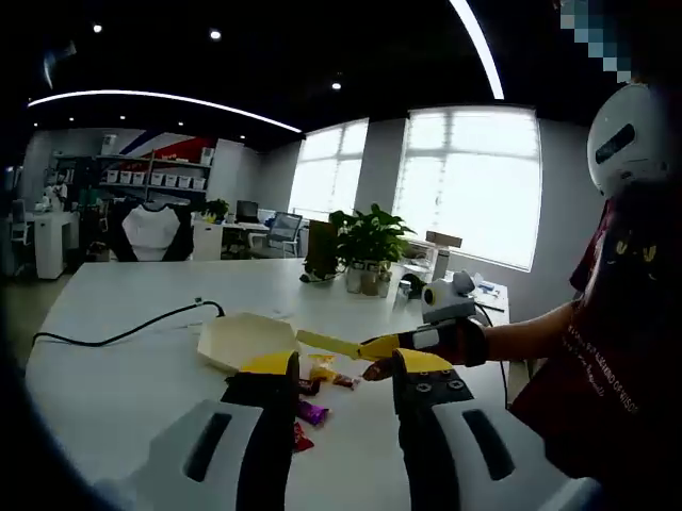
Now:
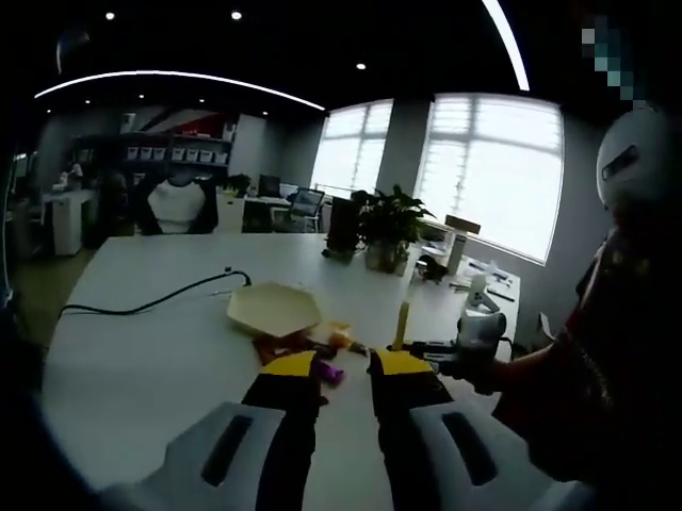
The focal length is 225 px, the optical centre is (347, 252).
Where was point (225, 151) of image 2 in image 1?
[203, 176]
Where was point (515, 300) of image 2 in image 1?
[504, 310]
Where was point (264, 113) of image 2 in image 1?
[242, 137]
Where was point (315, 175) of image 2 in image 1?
[293, 198]
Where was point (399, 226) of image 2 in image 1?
[379, 245]
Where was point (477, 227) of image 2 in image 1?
[459, 240]
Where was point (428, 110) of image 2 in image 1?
[404, 127]
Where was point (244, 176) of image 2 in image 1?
[222, 201]
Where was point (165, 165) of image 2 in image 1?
[144, 190]
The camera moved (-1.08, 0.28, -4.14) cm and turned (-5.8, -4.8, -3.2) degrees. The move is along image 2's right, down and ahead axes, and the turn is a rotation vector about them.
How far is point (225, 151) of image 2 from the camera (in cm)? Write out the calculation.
In image 1: (203, 176)
Lens distortion: too large to triangulate
Estimated depth ≈ 391.5 cm
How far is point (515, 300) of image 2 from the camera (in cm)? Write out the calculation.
In image 1: (504, 310)
Lens distortion: too large to triangulate
Estimated depth ≈ 88.3 cm
